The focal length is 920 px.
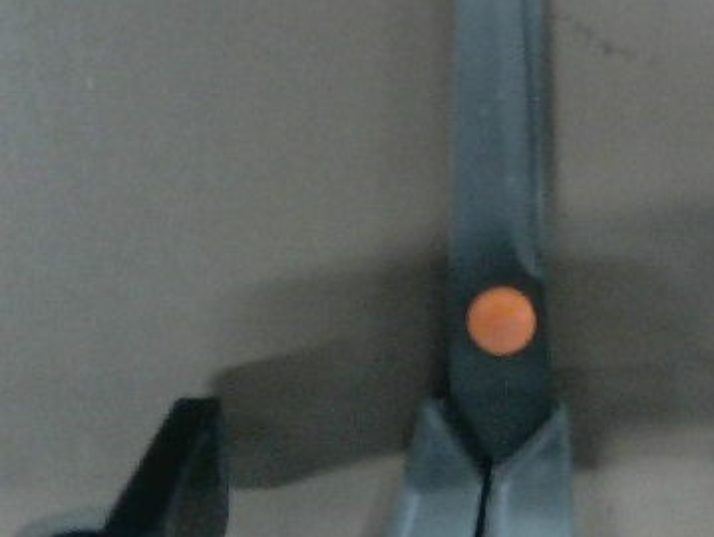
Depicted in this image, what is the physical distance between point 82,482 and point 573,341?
87mm

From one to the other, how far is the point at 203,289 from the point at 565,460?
65 millimetres

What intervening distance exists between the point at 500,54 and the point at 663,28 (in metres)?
0.027

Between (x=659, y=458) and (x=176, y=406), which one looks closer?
(x=176, y=406)

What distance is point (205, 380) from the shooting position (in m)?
0.159

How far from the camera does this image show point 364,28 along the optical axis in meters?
0.139

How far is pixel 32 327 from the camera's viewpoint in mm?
157

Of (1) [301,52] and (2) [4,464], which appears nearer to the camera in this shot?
(1) [301,52]

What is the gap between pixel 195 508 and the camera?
0.418ft

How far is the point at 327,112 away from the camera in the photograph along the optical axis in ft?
0.473

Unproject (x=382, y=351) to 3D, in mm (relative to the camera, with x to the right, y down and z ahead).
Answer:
(4, 14, 158)

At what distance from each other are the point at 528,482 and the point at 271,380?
46 millimetres

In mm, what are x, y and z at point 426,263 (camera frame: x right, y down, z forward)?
(12, -1, 153)

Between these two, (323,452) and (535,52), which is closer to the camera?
(535,52)

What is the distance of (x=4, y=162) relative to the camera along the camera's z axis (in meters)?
0.149

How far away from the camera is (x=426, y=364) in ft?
0.522

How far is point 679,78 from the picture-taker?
142 mm

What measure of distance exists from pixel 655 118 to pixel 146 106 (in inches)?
3.19

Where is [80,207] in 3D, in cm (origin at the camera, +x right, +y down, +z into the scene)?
(-4.4, -1.0, 15.1)

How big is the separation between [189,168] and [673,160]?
7.8 cm

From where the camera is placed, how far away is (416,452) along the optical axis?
150 millimetres
